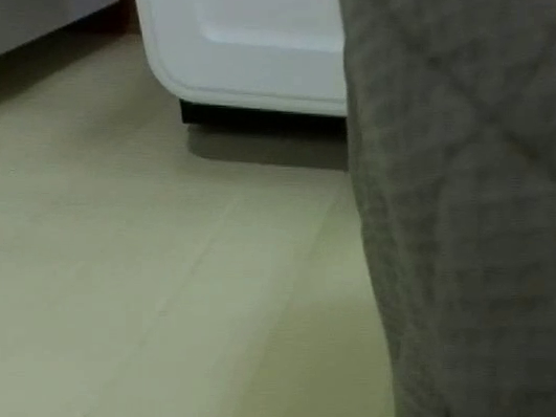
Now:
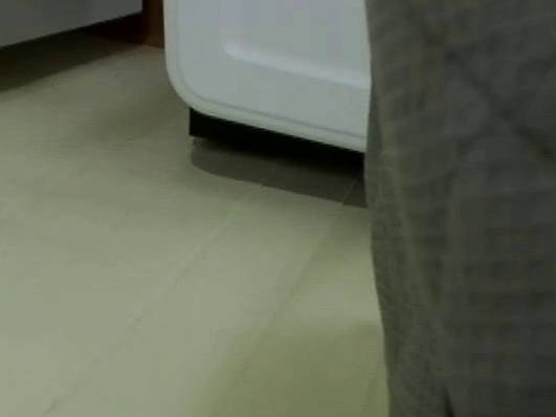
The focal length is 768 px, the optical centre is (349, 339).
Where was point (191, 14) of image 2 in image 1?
[164, 3]
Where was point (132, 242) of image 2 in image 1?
[140, 242]
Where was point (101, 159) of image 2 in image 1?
[99, 161]
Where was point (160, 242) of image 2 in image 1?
[168, 238]
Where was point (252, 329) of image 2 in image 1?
[269, 314]
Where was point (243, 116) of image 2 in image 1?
[231, 99]
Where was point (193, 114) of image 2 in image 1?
[182, 103]
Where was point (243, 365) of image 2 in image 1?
[264, 351]
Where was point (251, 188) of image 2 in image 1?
[251, 168]
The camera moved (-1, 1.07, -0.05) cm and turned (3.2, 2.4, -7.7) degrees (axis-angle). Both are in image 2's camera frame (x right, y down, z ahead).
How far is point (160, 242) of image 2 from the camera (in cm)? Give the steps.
Match in image 1: (168, 238)
Lens distortion: small
Without the rotation = (168, 238) rotated by (-3.2, -2.4, 7.7) degrees = (148, 255)
Parallax in y = 255 - 242 = 13 px
Pixels from centre = 255 - 339 = -84 px
Depth = (focal length * move down - pixels from centre * move ahead) / parallax = (768 * 1.07 - (-84) * (-0.05)) / 13 = (821.76 - 4.2) / 13 = 817.56 / 13 = 62.9 cm
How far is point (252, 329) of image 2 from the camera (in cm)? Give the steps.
Match in image 1: (269, 314)
Lens distortion: small
Without the rotation = (269, 314) rotated by (-3.2, -2.4, 7.7) degrees = (238, 344)
Parallax in y = 344 - 329 = 15 px
Pixels from centre = 344 - 339 = 5 px
Depth = (focal length * move down - pixels from centre * move ahead) / parallax = (768 * 1.07 - 5 * (-0.05)) / 15 = (821.76 - (-0.25)) / 15 = 822.01 / 15 = 54.8 cm
